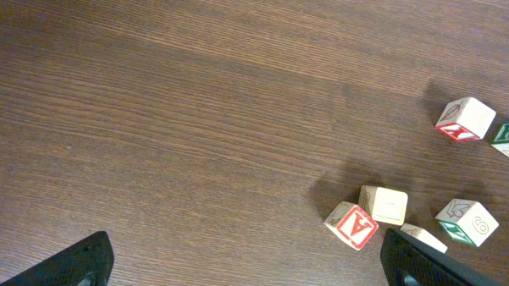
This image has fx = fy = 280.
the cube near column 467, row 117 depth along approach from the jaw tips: 18 centimetres
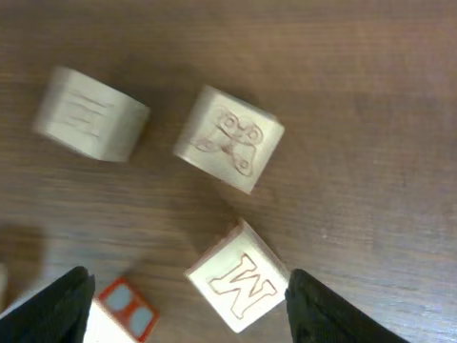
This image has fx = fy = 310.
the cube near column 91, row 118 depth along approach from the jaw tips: 5 centimetres
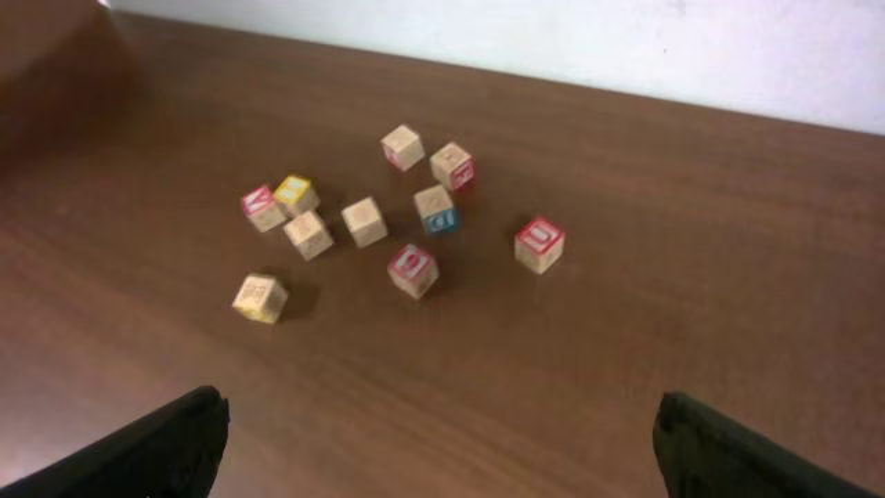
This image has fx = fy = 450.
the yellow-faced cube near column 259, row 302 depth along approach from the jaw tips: 26 centimetres
